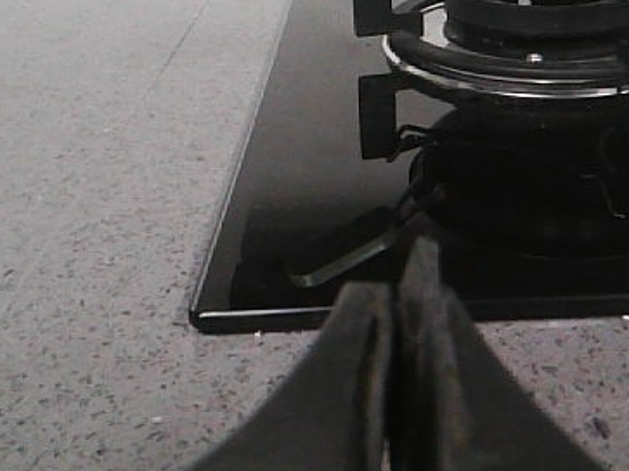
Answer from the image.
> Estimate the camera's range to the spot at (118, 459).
216 mm
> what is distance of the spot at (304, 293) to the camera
263 mm
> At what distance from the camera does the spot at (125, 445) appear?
220 mm
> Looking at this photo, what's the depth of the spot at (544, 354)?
232 mm
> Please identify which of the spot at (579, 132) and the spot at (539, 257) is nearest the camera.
The spot at (539, 257)
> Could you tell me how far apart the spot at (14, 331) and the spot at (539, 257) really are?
160 mm
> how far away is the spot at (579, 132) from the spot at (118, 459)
222 mm
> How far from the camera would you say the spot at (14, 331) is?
266 mm
